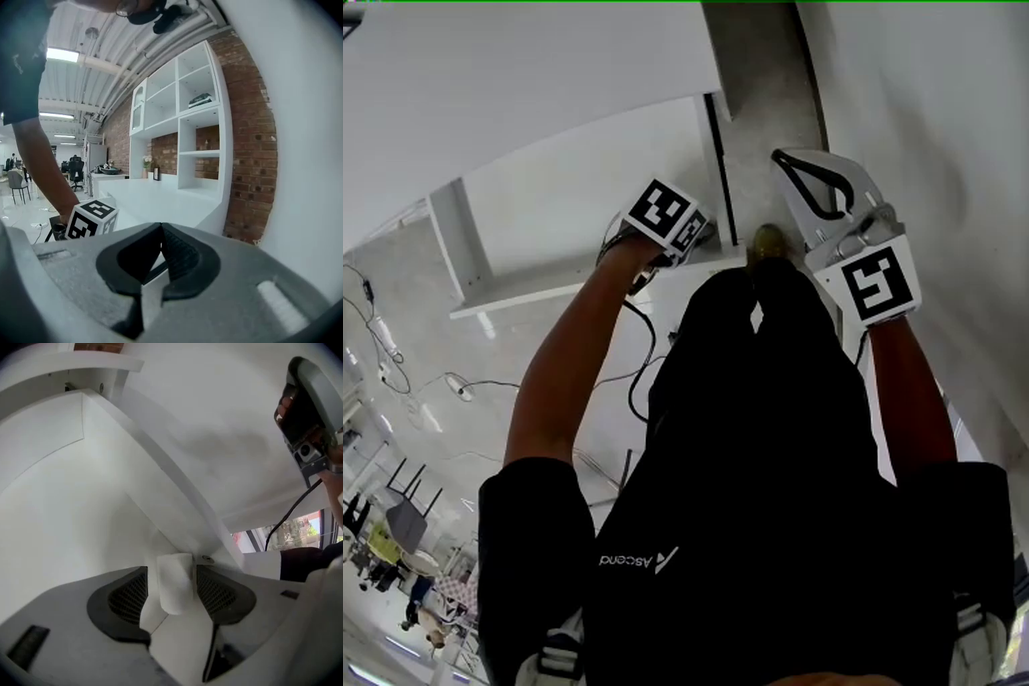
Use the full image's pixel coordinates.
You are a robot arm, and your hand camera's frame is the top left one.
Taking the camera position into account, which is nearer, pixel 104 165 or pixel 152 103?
pixel 152 103

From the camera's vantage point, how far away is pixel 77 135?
3.925 metres

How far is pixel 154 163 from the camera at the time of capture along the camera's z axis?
1368 millimetres

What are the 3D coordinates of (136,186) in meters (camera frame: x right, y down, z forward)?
(-0.291, 0.129, 0.815)

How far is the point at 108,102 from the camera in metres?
2.101

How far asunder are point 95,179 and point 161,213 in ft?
5.336

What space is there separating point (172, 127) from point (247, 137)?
2.078 ft

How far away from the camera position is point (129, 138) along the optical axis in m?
1.928

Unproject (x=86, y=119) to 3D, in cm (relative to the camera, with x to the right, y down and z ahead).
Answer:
(-337.1, -212.5, 297.8)

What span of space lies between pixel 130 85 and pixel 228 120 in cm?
220.5

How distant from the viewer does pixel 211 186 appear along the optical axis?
0.752 m

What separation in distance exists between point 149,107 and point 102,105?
242.4 cm

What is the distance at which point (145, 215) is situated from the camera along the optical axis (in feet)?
1.137

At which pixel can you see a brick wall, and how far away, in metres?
[251,134], 0.634 metres

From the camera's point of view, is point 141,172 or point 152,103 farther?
point 141,172

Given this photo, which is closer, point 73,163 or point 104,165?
point 104,165

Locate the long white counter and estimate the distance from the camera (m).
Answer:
(149, 200), 0.499 m

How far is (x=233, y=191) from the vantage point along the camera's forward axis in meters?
0.735

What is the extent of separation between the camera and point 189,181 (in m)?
0.798
